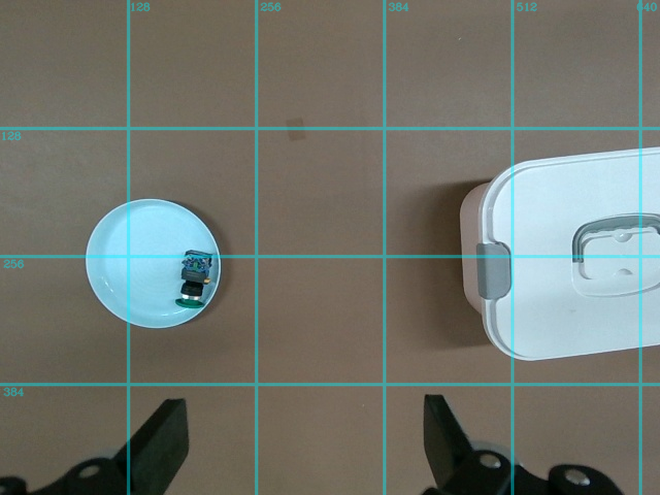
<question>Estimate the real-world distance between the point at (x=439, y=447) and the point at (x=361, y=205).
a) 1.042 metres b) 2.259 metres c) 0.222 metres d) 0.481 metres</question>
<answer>d)</answer>
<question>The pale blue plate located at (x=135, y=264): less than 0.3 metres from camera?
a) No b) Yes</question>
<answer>a)</answer>
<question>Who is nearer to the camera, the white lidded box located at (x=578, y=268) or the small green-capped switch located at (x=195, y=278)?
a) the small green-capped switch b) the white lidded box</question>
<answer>b)</answer>
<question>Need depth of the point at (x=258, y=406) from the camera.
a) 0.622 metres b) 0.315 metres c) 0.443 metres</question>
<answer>a)</answer>
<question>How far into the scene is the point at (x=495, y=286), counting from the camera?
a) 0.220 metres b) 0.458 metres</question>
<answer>b)</answer>
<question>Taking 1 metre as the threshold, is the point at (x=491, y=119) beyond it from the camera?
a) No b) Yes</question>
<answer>a)</answer>
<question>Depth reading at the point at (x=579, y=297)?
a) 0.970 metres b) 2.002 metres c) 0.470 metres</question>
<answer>c)</answer>
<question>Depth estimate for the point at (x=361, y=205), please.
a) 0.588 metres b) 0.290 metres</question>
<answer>a)</answer>
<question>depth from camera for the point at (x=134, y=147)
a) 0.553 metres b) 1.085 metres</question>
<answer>a)</answer>
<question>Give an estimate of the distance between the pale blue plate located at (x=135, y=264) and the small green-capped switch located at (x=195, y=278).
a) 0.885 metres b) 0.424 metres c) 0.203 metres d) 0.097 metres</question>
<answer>d)</answer>
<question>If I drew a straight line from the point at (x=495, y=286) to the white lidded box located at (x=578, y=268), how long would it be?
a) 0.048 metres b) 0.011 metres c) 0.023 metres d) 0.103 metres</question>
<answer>d)</answer>
